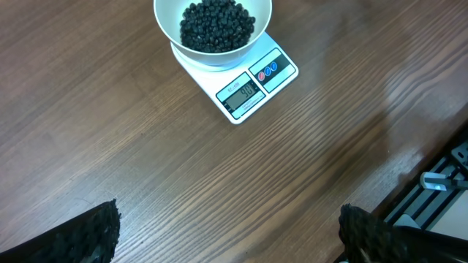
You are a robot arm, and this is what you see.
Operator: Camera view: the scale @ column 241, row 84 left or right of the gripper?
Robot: right
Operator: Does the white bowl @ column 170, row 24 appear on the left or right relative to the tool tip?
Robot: left
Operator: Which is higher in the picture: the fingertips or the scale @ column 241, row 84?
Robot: the scale @ column 241, row 84
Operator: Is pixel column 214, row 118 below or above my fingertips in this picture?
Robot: above
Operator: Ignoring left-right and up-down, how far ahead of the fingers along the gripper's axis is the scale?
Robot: around 31.9 centimetres
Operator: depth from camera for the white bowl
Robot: around 36.4 centimetres
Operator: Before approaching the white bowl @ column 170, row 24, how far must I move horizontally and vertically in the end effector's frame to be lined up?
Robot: left by 10.1 centimetres, then up by 6.1 centimetres
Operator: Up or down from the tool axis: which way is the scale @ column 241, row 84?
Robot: down
